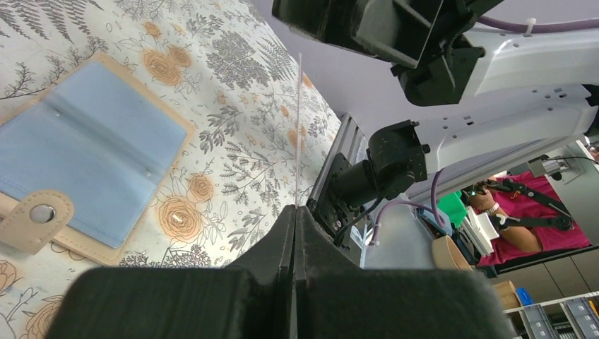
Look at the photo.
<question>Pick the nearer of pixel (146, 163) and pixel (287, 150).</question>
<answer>Pixel (146, 163).</answer>
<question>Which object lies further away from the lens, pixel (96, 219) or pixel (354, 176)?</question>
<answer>Pixel (354, 176).</answer>
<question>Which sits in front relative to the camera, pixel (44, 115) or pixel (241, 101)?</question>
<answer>Pixel (44, 115).</answer>
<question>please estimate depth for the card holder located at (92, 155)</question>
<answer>About 21.7 cm.</answer>
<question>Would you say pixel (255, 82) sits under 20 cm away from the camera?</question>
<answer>Nope.</answer>
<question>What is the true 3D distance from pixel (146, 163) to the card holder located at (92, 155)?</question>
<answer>About 3.9 cm.</answer>
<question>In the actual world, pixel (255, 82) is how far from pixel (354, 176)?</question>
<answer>About 20.9 cm.</answer>
